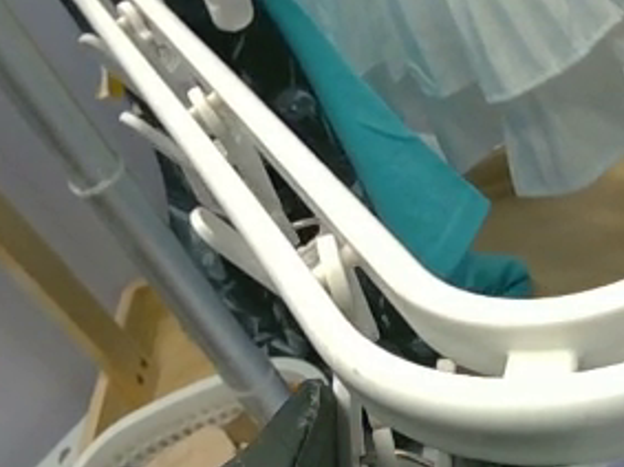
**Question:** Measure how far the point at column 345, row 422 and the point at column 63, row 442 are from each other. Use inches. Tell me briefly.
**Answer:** Approximately 32.3 inches.

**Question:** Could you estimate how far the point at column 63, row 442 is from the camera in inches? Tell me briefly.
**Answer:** 35.0 inches, roughly.

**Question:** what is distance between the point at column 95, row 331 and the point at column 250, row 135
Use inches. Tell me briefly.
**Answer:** ~27.0 inches

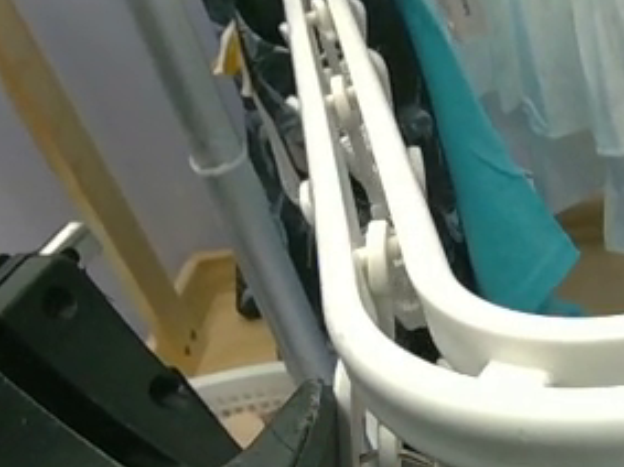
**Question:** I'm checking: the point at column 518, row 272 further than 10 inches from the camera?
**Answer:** yes

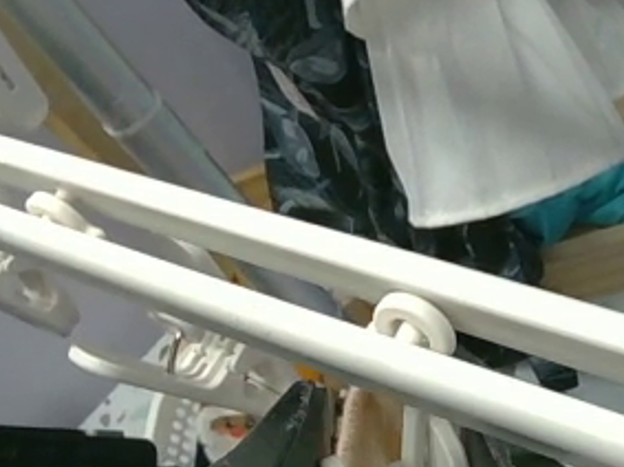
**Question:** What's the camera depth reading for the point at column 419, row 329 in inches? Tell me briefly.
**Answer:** Around 4.4 inches.

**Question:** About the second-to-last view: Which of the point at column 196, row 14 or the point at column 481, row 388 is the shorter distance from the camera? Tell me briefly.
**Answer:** Closer: the point at column 481, row 388

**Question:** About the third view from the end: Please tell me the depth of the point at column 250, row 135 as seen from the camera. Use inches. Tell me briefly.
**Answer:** About 6.7 inches.

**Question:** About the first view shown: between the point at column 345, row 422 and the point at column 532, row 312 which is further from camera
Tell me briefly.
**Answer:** The point at column 345, row 422 is further away.

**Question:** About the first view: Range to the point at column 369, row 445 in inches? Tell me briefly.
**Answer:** About 5.0 inches from the camera.

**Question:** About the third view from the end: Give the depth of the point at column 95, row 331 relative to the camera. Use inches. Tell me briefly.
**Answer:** About 32.3 inches.

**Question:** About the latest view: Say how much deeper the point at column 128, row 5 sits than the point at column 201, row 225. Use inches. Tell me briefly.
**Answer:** Roughly 26.4 inches farther from the camera.

